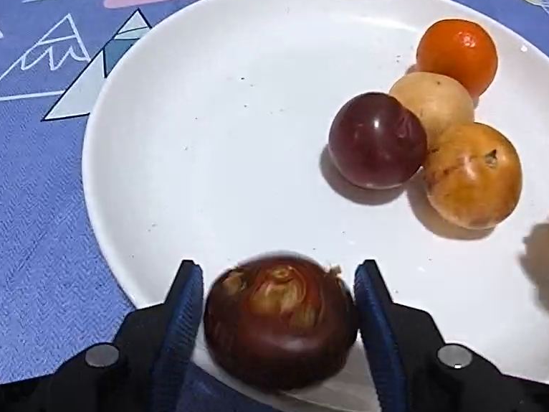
How wide should I open the fingers to get around the chestnut at [282, 321]? Answer in centimeters.
Answer: Around 3.9 centimetres across.
How far is the chestnut at [282, 321] from where the picture was taken? Answer in centimeters.
Answer: Around 10.2 centimetres.
From where this photo was taken, how far away is the yellow-brown blemished fruit at [472, 172]? Answer in centimeters.
Answer: Estimated at 15.6 centimetres.
